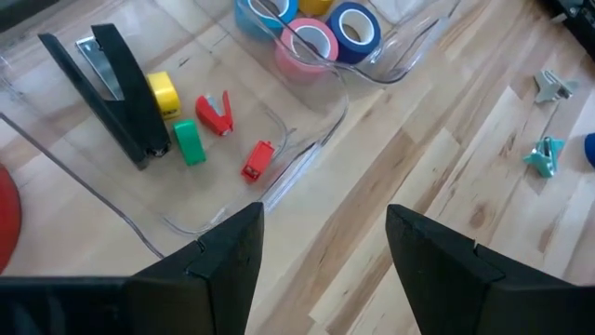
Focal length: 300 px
What's the vertical misalignment between the gripper heading and the black stapler, seen in the wrist cam?
Answer: up by 3.4 cm
left or right of the jaws: the black stapler
Answer: left
Would a 8 cm advance of the TCP along its approach vector fall short of the black stapler? (yes/no)
Answer: yes
